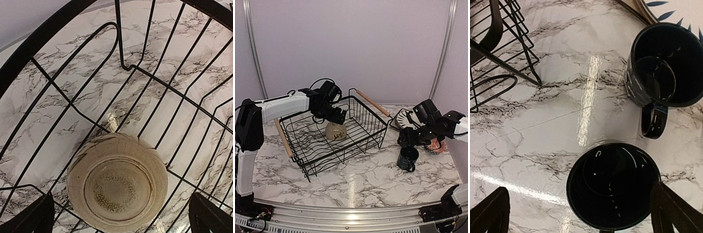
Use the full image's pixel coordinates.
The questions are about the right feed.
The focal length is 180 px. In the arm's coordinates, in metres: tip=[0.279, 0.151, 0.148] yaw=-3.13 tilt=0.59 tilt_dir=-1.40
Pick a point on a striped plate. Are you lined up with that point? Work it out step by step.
Striped plate: at (695, 10)
Going straight down, the gripper lands at: (588, 159)
Offset right in the image ~ 0.176 m
Offset up in the image ~ 0.213 m
Image right, in the arm's axes = (cos(yaw), sin(yaw)) = (cos(-3.13), sin(-3.13)) = (-1.000, -0.012)
Image up, in the arm's axes = (-sin(yaw), cos(yaw)) = (0.012, -1.000)
Move = offset right * image right + offset up * image up = 0.176 * (-1.000, -0.012) + 0.213 * (0.012, -1.000) = (-0.173, -0.215) m
Goal = tip + move = (0.279, 0.151) + (-0.173, -0.215) = (0.106, -0.064) m
Length of the move = sqrt((-0.173)**2 + (-0.215)**2) = 0.276 m
Lined up (within 0.02 m)? 0.276 >= 0.02, so no
